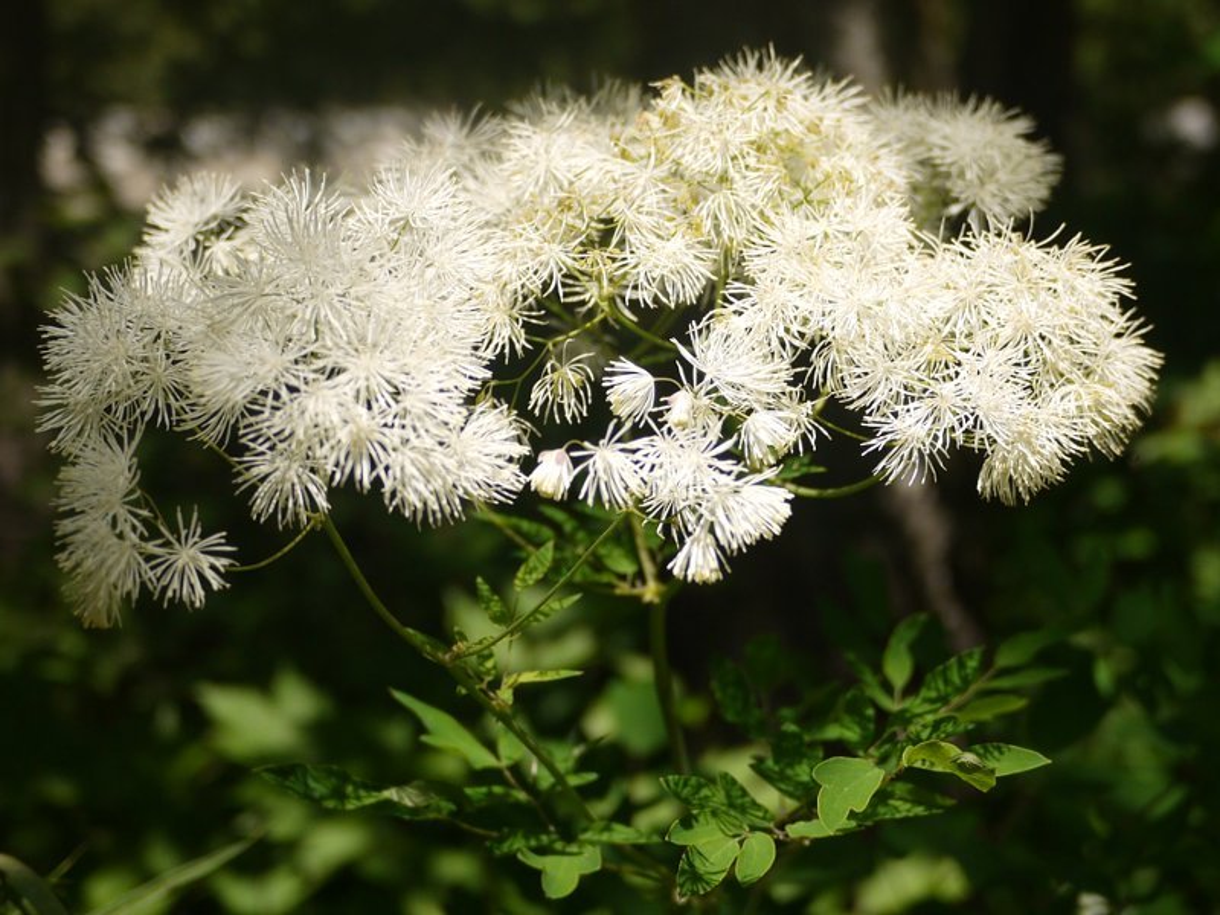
Let me know the depth of the green foliage at 449,732.
Answer: ~28.8 centimeters
How far away does the white flower at 970,156 sit from the point where this was shot?
Answer: ~30.8 centimeters
For this image, determine the depth of the thin stem at 456,674.
Answer: ~25.6 centimeters
